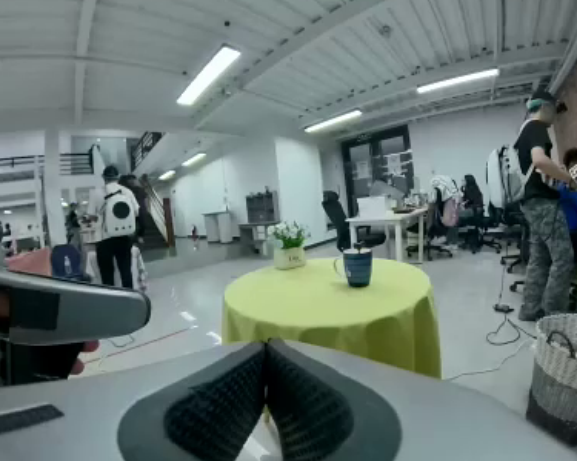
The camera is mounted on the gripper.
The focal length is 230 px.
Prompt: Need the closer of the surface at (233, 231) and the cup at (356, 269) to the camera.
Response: The cup at (356, 269).

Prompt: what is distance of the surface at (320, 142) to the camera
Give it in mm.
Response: Its depth is about 5326 millimeters.

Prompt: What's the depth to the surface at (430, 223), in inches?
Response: 126 inches, roughly.

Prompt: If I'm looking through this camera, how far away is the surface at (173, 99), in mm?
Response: Estimated at 3171 millimeters.

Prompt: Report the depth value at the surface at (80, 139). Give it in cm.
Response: About 353 centimeters from the camera.

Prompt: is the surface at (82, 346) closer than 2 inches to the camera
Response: no

